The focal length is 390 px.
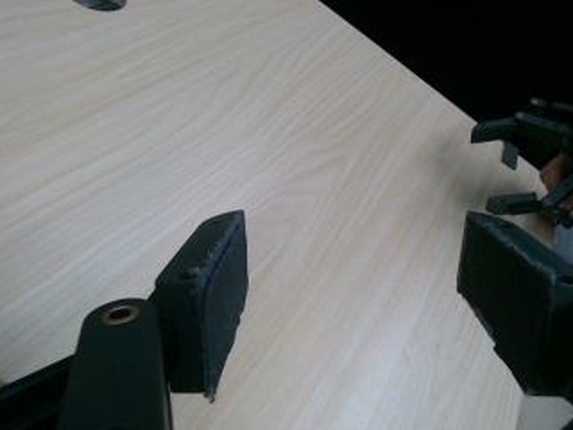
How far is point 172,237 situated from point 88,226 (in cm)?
5.2

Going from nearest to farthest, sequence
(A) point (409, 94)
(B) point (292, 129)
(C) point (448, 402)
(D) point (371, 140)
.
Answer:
(C) point (448, 402) < (B) point (292, 129) < (D) point (371, 140) < (A) point (409, 94)

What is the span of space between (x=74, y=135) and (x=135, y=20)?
154 millimetres

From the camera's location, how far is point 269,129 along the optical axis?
36.3cm

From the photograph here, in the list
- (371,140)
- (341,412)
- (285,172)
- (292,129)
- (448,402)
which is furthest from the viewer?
(371,140)

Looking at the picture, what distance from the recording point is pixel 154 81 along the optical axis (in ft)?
1.138

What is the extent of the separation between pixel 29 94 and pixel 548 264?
1.135ft

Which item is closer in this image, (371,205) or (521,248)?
(521,248)

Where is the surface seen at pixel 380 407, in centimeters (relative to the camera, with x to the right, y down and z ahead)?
(6.4, 13.1, 25.8)

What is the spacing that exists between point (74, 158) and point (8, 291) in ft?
0.323

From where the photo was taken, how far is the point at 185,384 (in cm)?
7.5

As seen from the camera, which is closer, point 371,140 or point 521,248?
point 521,248

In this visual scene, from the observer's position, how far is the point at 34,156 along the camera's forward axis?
27.6 cm

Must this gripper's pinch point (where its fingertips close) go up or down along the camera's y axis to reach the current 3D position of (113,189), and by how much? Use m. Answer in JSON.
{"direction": "up", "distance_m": 0.026}

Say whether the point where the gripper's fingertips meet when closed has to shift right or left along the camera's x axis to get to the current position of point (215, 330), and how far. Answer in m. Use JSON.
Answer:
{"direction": "left", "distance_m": 0.033}

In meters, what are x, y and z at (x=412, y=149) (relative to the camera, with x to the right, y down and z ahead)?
(0.139, -0.072, 0.415)

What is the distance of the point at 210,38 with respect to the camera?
40.5cm

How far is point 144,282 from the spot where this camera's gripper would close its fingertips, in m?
0.182

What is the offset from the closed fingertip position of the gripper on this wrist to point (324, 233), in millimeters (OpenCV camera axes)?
(13, 8, 208)

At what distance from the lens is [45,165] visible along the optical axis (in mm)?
275

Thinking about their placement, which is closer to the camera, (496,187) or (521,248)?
(521,248)

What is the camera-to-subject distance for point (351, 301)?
0.293 metres

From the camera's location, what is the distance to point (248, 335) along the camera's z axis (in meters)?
0.257

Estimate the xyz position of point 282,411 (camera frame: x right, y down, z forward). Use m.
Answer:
(-0.002, 0.121, 0.239)

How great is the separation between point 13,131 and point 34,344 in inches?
5.89

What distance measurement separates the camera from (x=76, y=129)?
29.7 cm

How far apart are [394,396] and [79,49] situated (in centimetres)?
37.0
